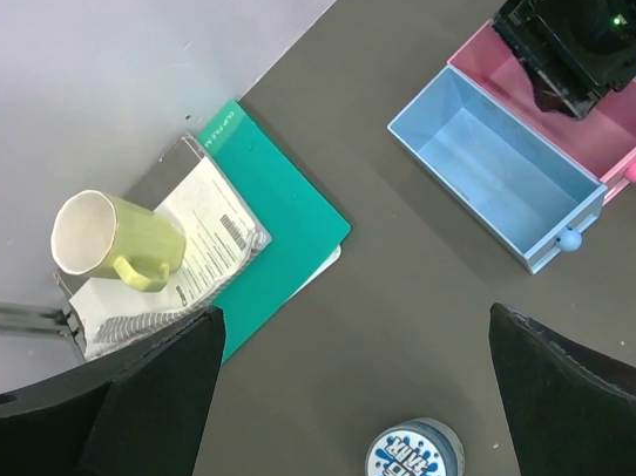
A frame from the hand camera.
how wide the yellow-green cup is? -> The yellow-green cup: about 7.6 cm.
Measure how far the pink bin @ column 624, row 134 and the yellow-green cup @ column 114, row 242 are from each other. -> ~46.1 cm
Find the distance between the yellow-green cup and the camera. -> Estimated at 41.8 cm.
